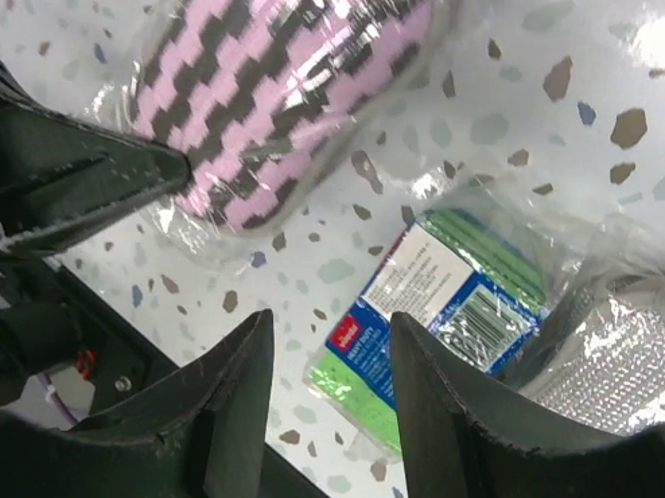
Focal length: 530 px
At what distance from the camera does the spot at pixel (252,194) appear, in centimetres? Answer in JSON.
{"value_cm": 22.3}
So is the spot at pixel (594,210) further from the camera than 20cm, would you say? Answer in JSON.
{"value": true}
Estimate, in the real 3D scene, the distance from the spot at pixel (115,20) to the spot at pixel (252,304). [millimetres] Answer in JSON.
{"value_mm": 231}
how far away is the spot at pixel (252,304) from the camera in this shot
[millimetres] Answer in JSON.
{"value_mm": 390}
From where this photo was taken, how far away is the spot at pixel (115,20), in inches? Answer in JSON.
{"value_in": 15.3}
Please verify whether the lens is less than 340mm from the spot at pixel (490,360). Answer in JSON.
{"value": true}
